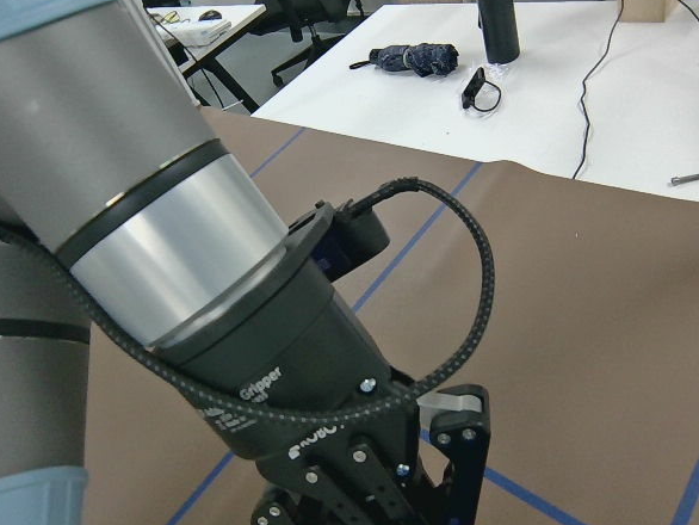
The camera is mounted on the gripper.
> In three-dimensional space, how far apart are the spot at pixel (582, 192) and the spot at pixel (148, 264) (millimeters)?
652 mm
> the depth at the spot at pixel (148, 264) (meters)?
0.195 m
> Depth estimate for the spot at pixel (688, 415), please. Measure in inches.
19.1 in
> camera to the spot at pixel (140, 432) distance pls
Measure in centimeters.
69.3 cm
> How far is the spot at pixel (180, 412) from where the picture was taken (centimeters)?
69.3 cm
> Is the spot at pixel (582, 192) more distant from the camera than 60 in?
no
